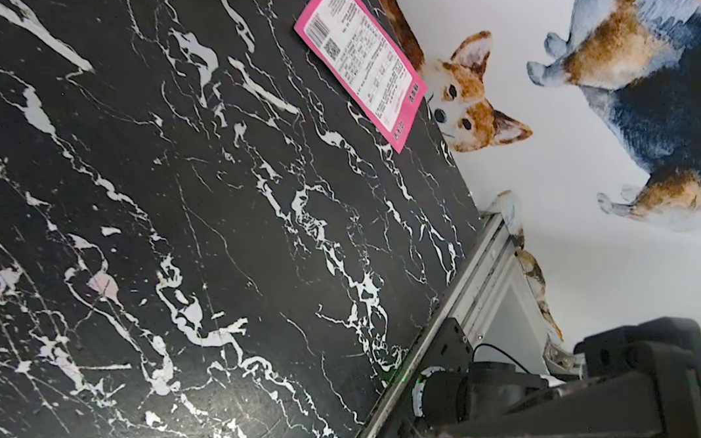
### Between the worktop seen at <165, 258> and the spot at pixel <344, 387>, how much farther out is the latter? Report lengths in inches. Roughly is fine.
3 inches.

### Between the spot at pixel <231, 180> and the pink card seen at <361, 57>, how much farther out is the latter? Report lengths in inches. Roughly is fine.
5 inches.

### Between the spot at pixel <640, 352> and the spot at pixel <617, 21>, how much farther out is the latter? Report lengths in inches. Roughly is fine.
12 inches.

